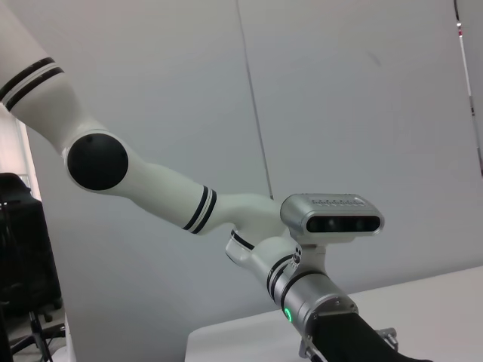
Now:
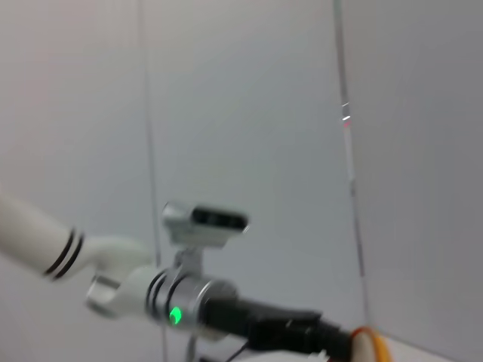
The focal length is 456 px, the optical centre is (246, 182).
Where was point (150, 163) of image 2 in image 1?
[255, 112]
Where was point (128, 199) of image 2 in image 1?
[238, 149]
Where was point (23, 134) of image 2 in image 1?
[139, 98]
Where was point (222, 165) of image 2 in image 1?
[326, 105]
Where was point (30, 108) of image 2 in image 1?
[142, 73]
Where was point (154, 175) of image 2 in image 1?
[259, 123]
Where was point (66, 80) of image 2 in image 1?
[169, 40]
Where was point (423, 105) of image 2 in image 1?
out of view
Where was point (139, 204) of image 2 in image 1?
[249, 153]
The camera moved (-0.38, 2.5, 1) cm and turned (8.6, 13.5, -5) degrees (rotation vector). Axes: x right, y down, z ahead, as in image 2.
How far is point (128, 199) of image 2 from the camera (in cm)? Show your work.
Match in image 1: (238, 149)
Lens distortion: small
With the camera's turn undone = (238, 149) rotated by (-8.6, -13.5, 5) degrees = (128, 212)
Shift in y = 212 - 199 = 13 px
Pixels from centre = 212 - 182 = 30 px
Depth = (focal length × move down - pixels from centre × move ahead) / shift = (456 × 2.5 - 30 × 1) / 13 = (1140 - 30) / 13 = 1110 / 13 = 85.4 cm
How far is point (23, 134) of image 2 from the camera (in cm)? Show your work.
Match in image 1: (139, 98)
Lens distortion: small
With the camera's turn undone = (139, 98) rotated by (-8.6, -13.5, 5) degrees = (25, 149)
Shift in y = 149 - 134 = 15 px
Pixels from centre = 149 - 182 = -33 px
Depth = (focal length × move down - pixels from centre × move ahead) / shift = (456 × 2.5 - (-33) × 1) / 15 = (1140 - (-33)) / 15 = 1173 / 15 = 78.2 cm
